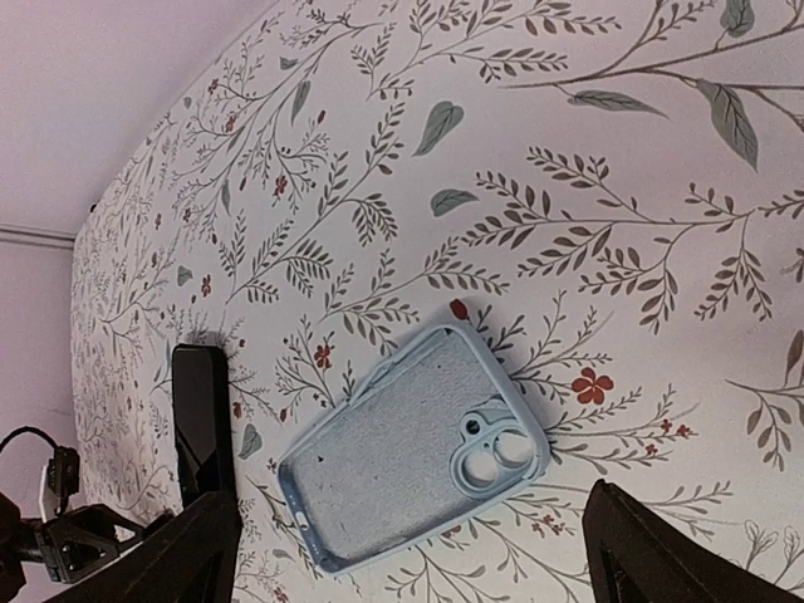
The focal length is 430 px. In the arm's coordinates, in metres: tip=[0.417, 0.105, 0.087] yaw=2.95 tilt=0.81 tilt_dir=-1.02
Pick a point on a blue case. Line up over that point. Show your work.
Blue case: pixel (392, 470)
Spot straight below the gripper: (526, 450)
Offset right in the image ~ -0.067 m
Offset up in the image ~ -0.016 m
Image right, in the arm's axes = (cos(yaw), sin(yaw)) = (cos(2.95), sin(2.95)) = (-0.982, 0.190)
Image up, in the arm's axes = (-sin(yaw), cos(yaw)) = (-0.190, -0.982)
Move = offset right * image right + offset up * image up = -0.067 * (-0.982, 0.190) + (-0.016) * (-0.190, -0.982) = (0.069, 0.003) m
Goal = tip + move = (0.417, 0.105) + (0.069, 0.003) = (0.486, 0.108) m
Distance to move = sqrt(0.069**2 + 0.003**2) = 0.069 m
Lined up to begin with (within 0.02 m)? 0.069 >= 0.02, so no
